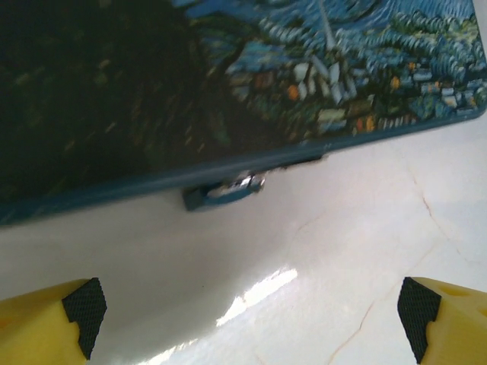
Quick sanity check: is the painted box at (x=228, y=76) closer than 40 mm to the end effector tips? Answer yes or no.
No

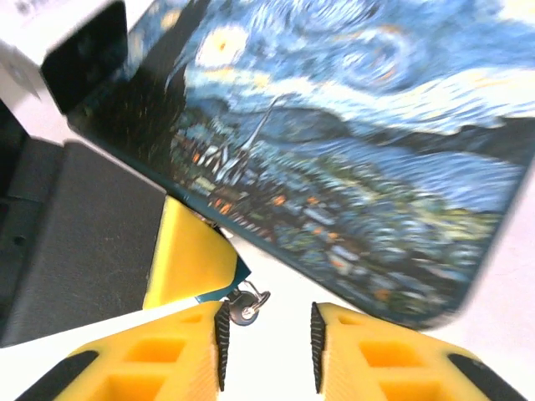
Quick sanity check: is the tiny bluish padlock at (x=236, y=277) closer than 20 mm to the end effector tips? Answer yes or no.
No

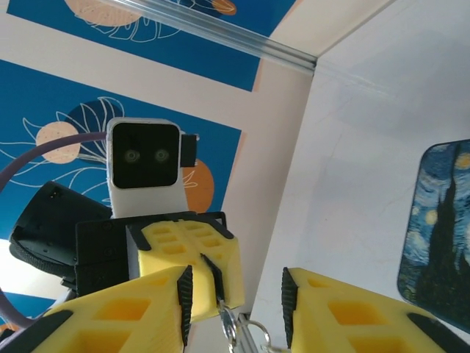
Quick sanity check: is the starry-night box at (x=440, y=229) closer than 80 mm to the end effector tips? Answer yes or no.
No

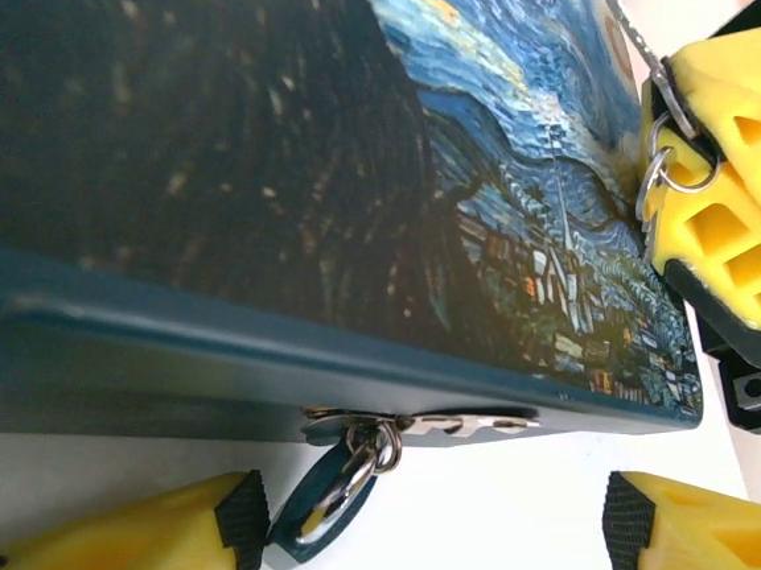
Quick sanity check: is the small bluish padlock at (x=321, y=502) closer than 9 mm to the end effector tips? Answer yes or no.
No

